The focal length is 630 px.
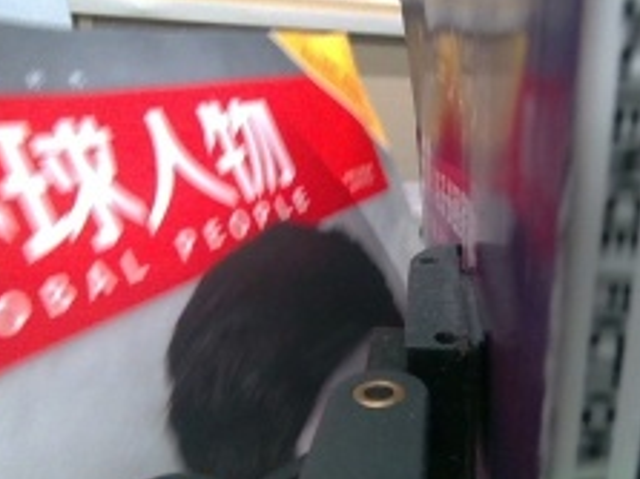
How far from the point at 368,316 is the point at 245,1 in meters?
1.237

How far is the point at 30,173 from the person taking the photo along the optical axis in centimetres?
13.4

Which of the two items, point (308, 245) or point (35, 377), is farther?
point (308, 245)

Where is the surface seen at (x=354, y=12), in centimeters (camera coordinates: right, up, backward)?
(7.9, 48.6, -136.0)

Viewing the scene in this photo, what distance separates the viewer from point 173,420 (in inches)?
5.69

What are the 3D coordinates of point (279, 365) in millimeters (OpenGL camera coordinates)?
(-10, -35, -174)

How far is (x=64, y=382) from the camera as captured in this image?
0.420 feet

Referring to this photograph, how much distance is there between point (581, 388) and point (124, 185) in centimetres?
12.4

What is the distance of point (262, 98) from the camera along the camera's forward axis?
7.73 inches

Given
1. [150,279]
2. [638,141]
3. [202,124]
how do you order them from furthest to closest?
[202,124]
[150,279]
[638,141]

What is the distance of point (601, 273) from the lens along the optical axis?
0.046 meters

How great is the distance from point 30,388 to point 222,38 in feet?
0.369

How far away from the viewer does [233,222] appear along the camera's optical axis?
17.4 cm

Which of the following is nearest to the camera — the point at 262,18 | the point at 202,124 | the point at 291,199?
the point at 202,124

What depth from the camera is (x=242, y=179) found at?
18.1 centimetres

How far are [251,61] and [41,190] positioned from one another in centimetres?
8.4

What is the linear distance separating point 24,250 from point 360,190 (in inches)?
4.81

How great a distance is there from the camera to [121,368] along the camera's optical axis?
138mm

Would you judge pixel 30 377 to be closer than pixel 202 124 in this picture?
Yes

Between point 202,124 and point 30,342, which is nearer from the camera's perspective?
point 30,342

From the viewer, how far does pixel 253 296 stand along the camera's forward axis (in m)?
0.173

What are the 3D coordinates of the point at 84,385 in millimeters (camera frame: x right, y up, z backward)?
(-45, -29, -131)
